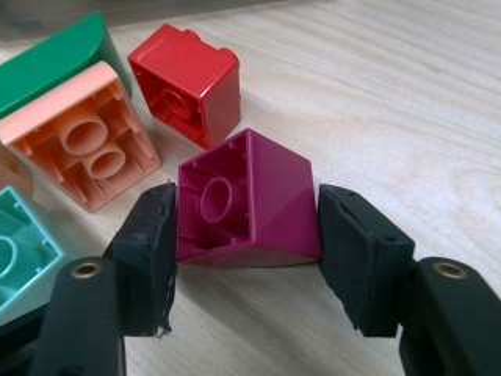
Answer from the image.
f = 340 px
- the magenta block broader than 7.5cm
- No
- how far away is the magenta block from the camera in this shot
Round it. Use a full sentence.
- Along the camera's viewing axis, the magenta block is 7cm out.
